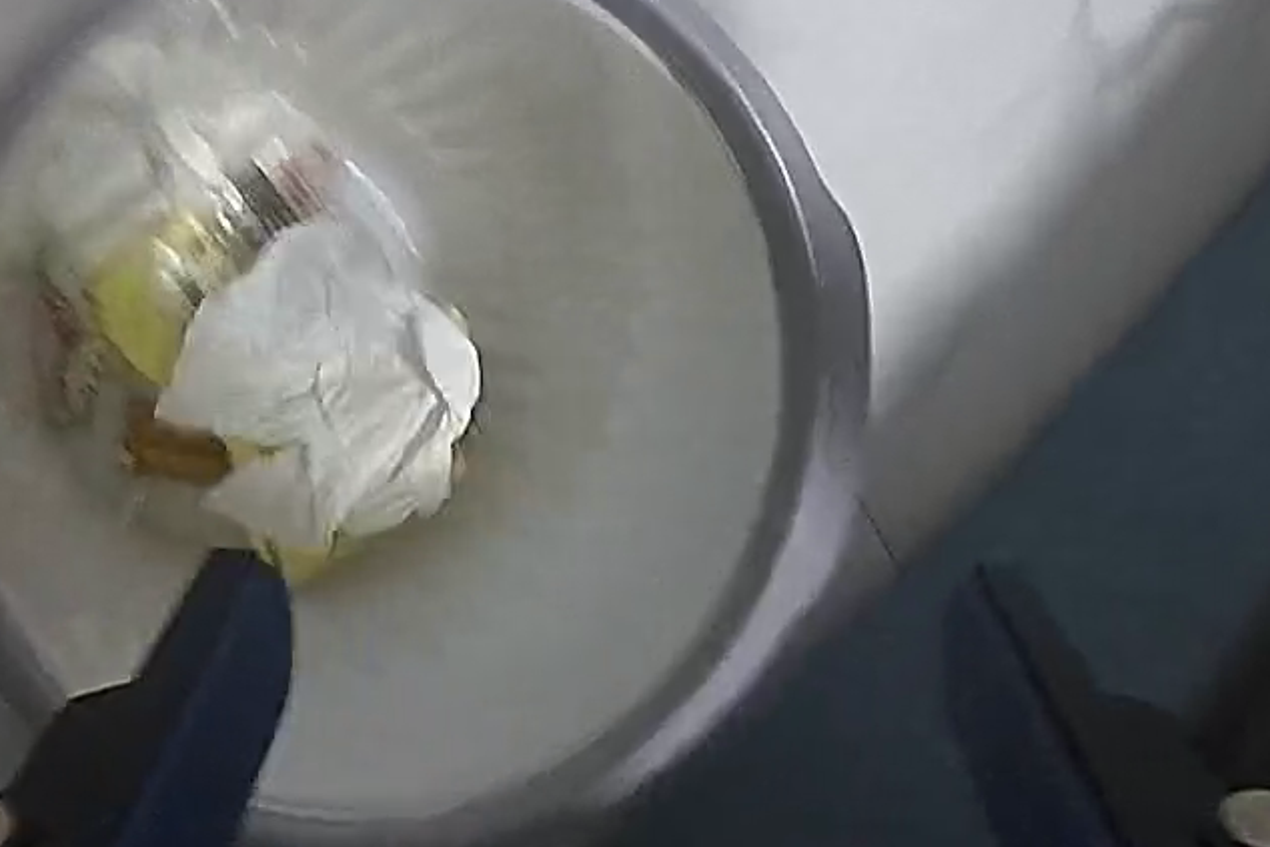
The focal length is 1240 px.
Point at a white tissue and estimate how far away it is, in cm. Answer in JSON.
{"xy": [327, 363], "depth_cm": 42.8}
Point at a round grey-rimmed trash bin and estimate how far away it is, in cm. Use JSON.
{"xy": [605, 191], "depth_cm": 33.5}
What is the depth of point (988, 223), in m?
0.602
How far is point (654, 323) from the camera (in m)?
0.338
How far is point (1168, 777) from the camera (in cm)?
7.9
